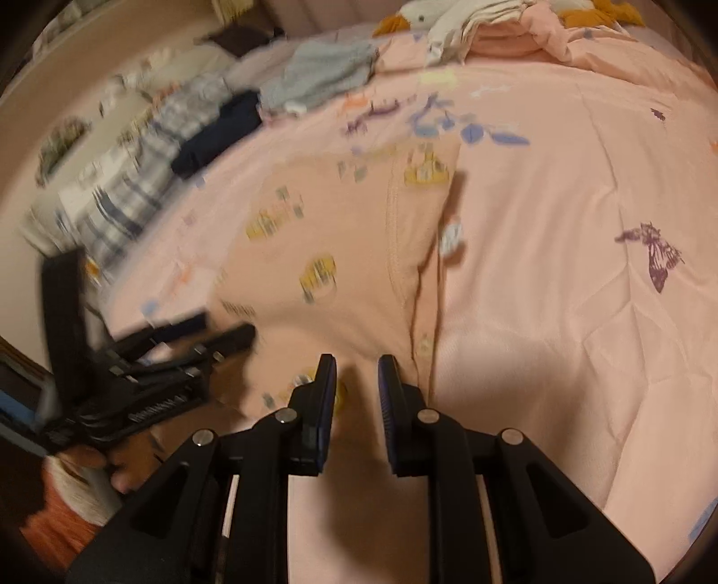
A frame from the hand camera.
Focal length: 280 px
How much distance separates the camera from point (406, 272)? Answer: about 137 mm
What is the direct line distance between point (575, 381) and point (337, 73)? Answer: about 619 mm
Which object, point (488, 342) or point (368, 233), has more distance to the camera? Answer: point (368, 233)
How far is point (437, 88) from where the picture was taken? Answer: about 312 mm
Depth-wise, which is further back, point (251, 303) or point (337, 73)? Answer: point (337, 73)
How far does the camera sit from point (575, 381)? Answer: about 87 mm
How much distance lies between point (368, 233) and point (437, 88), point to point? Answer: about 332 mm
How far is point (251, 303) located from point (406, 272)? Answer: about 105 mm
